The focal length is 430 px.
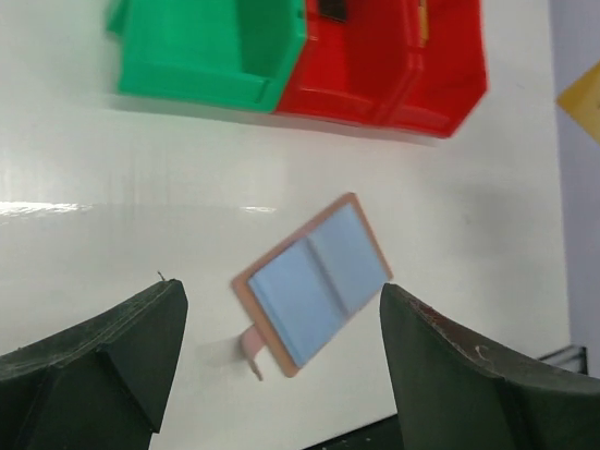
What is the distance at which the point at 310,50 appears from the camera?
316 mm

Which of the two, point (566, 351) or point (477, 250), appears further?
point (566, 351)

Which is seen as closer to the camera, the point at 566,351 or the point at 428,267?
the point at 428,267

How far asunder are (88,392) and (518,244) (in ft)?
2.125

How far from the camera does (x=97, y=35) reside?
0.974ft

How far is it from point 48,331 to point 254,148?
0.206 m

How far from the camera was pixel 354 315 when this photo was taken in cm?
41.9

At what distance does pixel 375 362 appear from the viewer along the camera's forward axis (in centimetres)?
43.2

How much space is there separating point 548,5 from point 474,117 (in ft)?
1.098

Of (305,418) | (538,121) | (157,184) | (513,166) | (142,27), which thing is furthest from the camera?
(538,121)

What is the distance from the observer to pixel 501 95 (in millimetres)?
616

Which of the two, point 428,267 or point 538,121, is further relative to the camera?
point 538,121

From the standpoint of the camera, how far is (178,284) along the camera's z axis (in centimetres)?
14.0

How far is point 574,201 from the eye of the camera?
72.7cm

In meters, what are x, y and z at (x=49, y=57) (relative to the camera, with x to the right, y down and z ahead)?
(-0.164, -0.110, 0.278)

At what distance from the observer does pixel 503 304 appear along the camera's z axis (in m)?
0.585

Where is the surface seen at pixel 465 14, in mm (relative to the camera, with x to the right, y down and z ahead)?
(178, -226, 466)

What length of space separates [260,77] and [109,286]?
0.184 metres

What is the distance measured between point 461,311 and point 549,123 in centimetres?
38.6

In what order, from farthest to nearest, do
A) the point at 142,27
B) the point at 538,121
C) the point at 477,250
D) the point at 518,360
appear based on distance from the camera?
the point at 538,121 → the point at 477,250 → the point at 142,27 → the point at 518,360

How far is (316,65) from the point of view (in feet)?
1.337

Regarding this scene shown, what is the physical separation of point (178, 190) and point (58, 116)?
0.092 meters

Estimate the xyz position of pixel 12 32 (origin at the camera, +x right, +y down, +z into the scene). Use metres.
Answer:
(-0.181, -0.121, 0.268)
